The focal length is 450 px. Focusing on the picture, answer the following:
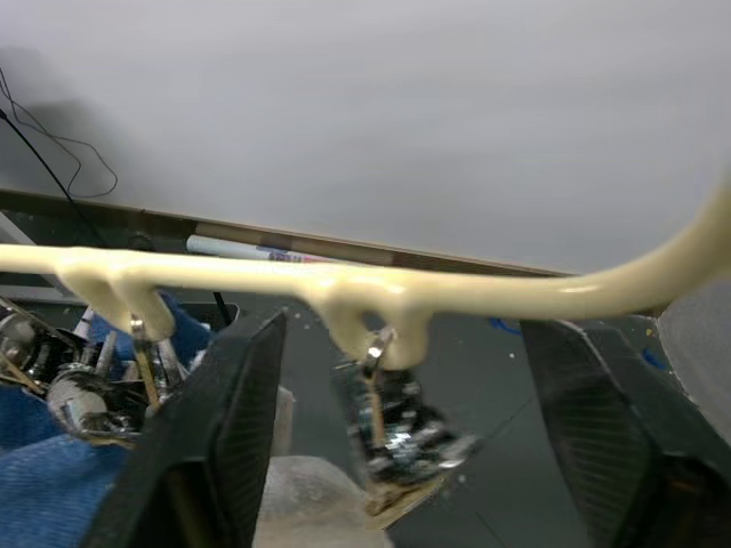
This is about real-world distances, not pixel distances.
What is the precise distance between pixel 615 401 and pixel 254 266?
0.219 ft

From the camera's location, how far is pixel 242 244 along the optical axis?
1246 mm

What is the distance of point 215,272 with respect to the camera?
0.291 ft

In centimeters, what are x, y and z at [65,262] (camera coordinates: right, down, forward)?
(-6.3, -0.2, 9.2)

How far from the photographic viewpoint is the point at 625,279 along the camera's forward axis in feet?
0.24

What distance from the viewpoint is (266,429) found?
8.4cm

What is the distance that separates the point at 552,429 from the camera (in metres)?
0.09

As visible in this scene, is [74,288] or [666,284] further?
[74,288]

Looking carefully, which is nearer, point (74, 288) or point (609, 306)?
point (609, 306)

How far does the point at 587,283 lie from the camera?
0.07 meters

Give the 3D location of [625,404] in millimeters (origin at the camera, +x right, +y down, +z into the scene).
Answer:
(39, 20, 66)

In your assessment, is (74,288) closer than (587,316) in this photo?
No

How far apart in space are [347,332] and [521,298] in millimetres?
35

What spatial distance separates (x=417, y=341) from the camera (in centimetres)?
8.7

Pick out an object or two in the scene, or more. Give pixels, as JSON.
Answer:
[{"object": "clip", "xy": [395, 427]}]

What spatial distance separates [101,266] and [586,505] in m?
0.10

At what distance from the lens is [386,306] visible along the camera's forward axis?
0.08 meters

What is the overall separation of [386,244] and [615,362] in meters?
1.07
